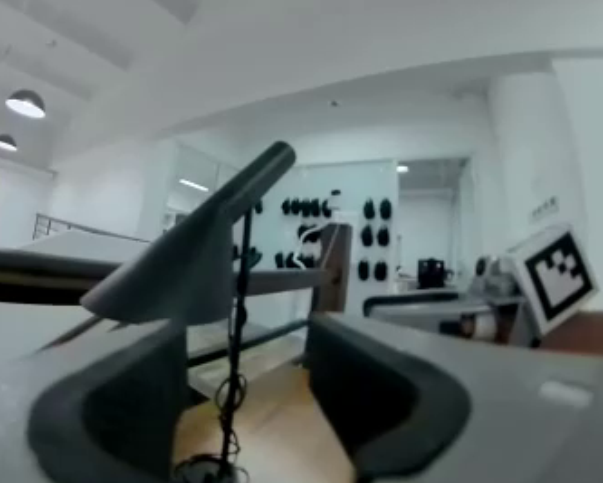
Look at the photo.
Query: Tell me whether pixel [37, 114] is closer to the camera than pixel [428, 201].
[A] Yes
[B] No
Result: A
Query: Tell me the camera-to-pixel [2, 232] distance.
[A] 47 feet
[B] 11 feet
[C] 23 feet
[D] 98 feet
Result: B
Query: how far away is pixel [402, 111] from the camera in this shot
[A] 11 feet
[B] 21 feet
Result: A
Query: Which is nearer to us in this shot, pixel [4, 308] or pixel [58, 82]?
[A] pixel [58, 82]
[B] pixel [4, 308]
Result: B
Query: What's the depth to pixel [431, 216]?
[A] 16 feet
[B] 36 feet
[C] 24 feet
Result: A
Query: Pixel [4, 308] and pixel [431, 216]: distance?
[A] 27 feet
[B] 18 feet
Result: B
